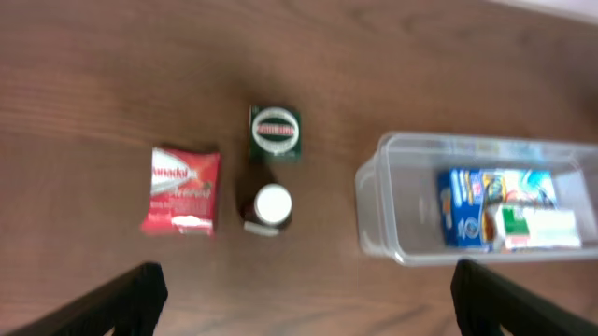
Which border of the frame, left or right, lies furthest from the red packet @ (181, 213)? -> Right
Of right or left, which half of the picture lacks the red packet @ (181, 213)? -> Right
